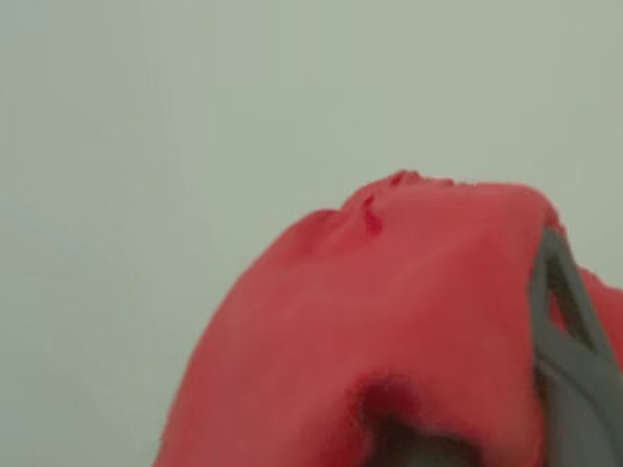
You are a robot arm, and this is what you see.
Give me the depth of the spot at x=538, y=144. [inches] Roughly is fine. It's 20 inches away.
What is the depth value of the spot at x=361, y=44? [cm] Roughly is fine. Looks like 53 centimeters.
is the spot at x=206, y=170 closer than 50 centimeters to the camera No
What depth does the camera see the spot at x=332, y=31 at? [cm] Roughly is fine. Maybe 54 centimeters.
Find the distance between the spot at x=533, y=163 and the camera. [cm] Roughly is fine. About 50 centimeters from the camera.
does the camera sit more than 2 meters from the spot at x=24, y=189 No
